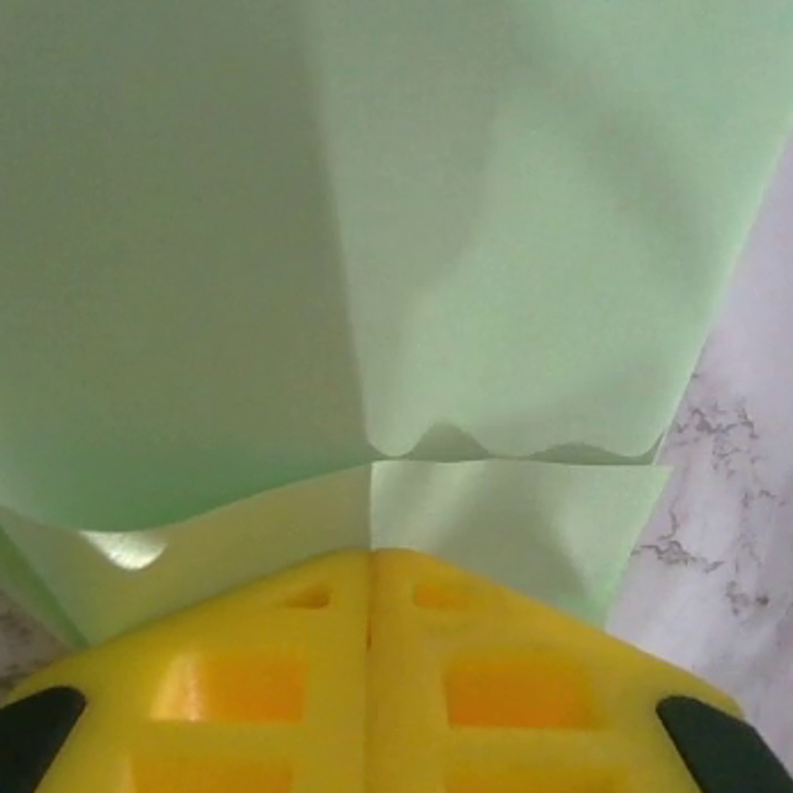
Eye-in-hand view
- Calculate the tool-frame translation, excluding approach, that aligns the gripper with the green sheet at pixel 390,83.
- That's 0.1 cm to the right and 5.4 cm up.
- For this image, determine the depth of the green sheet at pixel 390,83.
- Depth: 7.1 cm.
